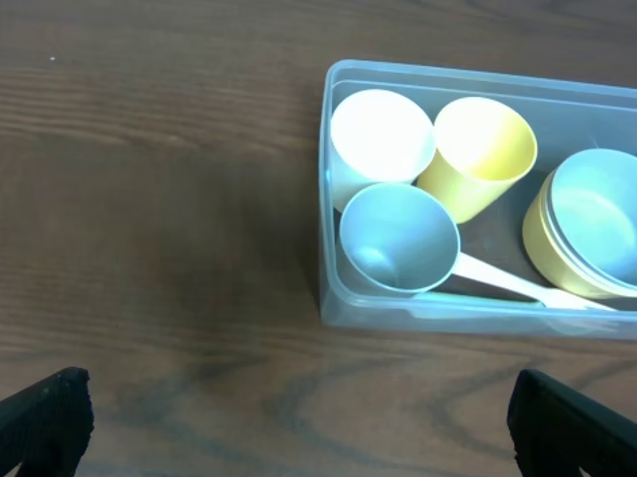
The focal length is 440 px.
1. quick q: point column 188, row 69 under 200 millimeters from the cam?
No.
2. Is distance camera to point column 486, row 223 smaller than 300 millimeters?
No.
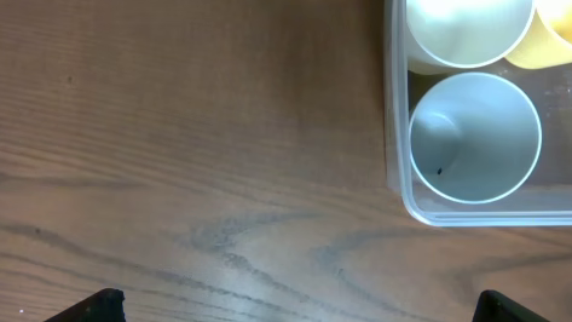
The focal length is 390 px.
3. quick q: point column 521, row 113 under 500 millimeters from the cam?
Yes.
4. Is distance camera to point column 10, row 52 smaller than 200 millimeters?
No.
